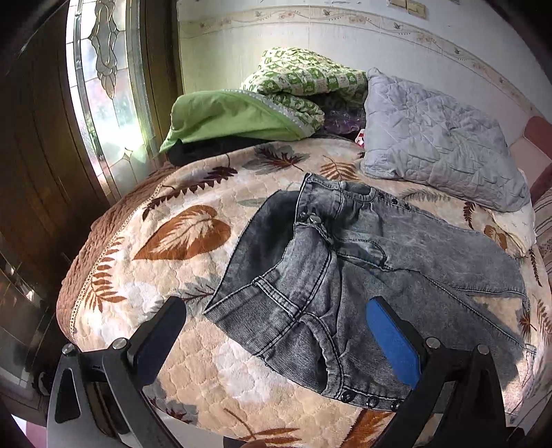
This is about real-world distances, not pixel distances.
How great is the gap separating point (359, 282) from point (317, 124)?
18.83 inches

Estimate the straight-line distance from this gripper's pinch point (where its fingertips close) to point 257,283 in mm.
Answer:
105

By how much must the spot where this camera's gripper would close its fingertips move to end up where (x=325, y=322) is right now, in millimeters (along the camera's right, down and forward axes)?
(52, 53, 72)

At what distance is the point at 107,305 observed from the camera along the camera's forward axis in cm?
22.4

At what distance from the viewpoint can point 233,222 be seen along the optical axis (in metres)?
0.35

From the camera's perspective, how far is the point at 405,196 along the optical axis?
17.03 inches

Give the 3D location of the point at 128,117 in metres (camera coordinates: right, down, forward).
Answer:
(-0.592, -0.485, 0.598)

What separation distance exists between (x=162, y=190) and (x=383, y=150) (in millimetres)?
530

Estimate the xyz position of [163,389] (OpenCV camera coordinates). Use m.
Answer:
(-0.126, 0.173, 0.168)

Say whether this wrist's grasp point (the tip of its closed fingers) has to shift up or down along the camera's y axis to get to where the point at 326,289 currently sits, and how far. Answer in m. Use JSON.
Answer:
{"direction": "down", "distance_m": 0.023}

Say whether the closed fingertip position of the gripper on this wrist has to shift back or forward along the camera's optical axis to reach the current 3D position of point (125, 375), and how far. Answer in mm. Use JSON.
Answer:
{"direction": "back", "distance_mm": 84}

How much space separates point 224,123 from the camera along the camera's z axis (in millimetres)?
467

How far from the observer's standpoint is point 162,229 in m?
0.32

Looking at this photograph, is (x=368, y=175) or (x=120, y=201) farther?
(x=368, y=175)

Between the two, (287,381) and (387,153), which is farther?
(387,153)

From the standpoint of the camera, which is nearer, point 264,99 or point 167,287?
point 167,287

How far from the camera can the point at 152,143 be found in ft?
2.55

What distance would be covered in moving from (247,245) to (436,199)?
1.615 ft

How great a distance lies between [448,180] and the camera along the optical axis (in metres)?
0.41

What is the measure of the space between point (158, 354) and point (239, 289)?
14.6 centimetres

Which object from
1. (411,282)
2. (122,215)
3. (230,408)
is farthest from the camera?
(122,215)

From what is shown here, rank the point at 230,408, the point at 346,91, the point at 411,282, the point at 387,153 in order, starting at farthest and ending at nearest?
the point at 346,91, the point at 387,153, the point at 411,282, the point at 230,408

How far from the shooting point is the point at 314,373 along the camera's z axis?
16.8cm

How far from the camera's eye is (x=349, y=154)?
0.55 metres

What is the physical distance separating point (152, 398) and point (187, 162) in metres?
0.47

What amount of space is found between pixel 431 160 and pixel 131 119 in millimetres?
1049

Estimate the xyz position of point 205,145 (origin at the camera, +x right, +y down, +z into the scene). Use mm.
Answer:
(-169, -224, 465)
